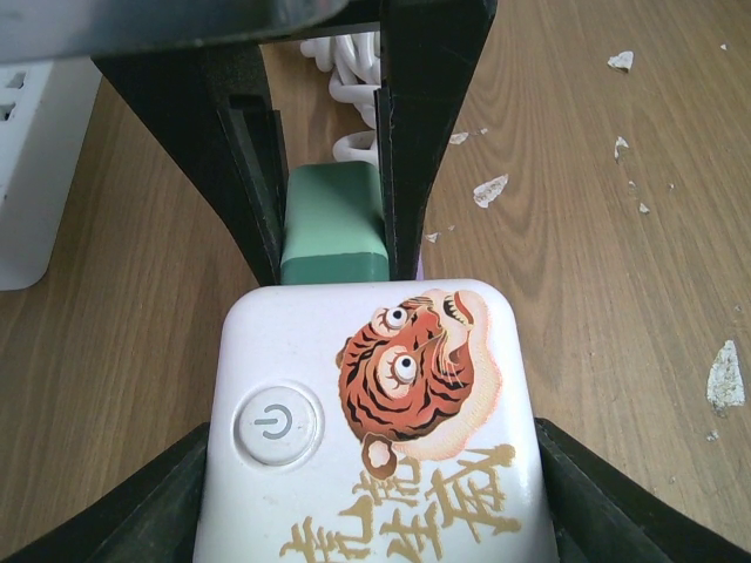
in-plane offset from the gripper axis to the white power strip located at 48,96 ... left: 0.144m and up: 0.061m
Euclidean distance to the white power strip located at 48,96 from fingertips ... 0.213m
